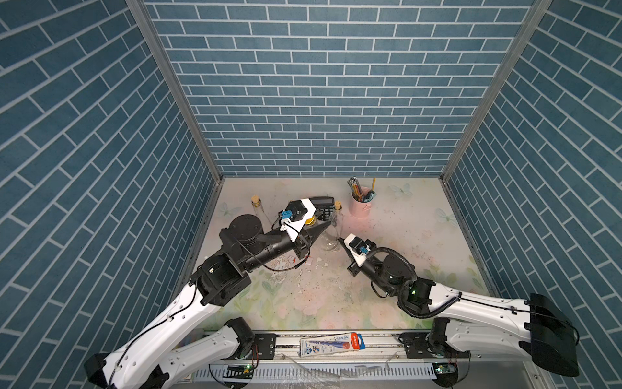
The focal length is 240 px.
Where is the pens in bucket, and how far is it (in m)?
(353, 182), 0.970 m
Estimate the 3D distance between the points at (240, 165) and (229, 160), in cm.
5.7
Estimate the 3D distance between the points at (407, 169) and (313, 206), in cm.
91.7
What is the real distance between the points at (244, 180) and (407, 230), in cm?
82.9
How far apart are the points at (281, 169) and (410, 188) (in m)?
0.667
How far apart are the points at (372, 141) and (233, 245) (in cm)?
87.0
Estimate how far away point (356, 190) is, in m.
0.997
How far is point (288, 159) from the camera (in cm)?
119.0
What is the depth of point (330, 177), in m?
1.273
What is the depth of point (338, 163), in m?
1.209
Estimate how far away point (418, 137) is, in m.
1.096
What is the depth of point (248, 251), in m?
0.388
